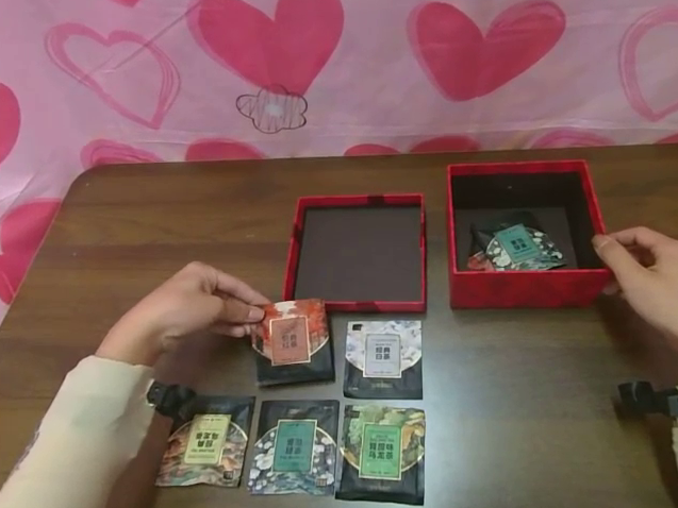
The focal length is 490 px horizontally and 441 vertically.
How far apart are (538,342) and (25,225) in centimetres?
66.1

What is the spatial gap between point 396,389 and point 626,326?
244 millimetres

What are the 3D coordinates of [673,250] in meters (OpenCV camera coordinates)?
(0.281, -0.003, 0.395)

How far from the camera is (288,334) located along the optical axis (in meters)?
0.516

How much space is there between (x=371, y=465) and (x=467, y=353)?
5.84 inches

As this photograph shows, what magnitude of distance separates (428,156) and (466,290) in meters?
0.244

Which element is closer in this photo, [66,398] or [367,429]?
[66,398]

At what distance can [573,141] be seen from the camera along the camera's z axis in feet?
2.012

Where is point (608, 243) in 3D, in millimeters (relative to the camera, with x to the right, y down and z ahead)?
(243, -10, 428)

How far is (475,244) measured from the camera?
1.849ft

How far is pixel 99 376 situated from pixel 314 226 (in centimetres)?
29.3

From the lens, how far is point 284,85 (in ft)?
1.849

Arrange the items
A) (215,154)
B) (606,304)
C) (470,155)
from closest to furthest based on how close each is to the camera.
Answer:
(606,304)
(470,155)
(215,154)

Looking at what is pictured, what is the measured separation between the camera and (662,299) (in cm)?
37.4

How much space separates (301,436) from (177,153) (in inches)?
17.94

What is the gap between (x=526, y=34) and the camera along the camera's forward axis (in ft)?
1.537

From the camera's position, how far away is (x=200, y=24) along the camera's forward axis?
1.616 ft

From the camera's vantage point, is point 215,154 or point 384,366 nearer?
point 384,366

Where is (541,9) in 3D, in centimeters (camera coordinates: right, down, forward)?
(19.4, -26.1, 44.2)

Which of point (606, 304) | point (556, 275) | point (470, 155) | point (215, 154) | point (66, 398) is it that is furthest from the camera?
point (215, 154)

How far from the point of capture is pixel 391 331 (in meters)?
0.532

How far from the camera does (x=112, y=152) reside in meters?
0.718

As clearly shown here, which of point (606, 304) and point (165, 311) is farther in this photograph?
point (606, 304)
